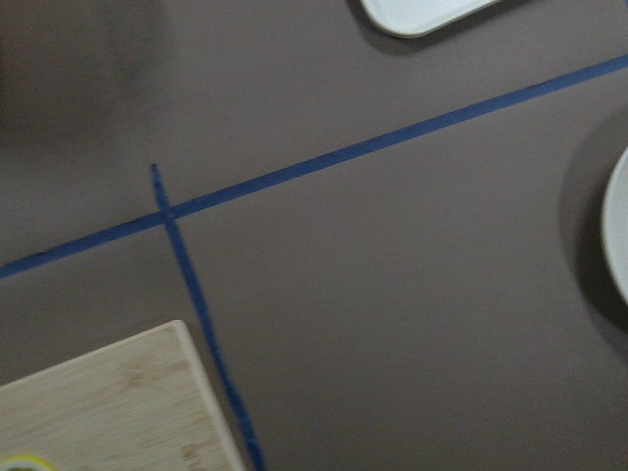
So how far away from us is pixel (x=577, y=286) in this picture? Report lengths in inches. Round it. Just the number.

14

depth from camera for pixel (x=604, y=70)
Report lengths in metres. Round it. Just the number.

0.35

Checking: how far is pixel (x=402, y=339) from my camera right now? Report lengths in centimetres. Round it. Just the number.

35

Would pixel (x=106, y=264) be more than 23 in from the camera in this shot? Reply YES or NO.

NO

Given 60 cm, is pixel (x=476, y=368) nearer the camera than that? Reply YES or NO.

YES

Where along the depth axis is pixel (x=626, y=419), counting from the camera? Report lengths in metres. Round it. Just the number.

0.34

